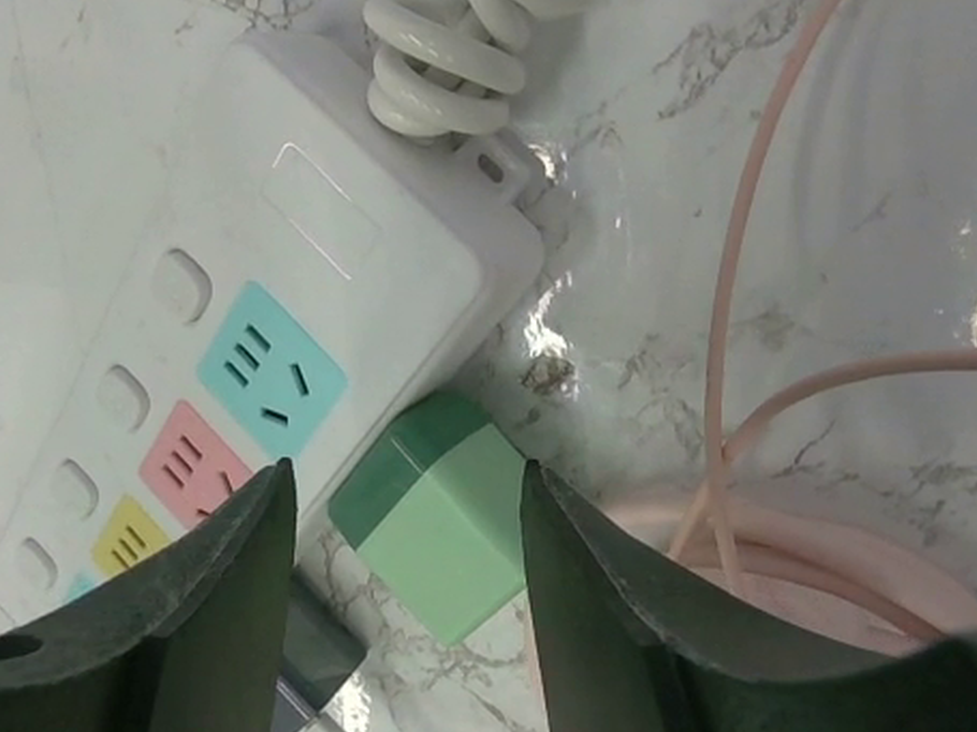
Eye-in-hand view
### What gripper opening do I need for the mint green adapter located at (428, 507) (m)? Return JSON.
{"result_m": 0.044}

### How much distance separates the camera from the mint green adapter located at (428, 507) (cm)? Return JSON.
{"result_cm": 18.2}

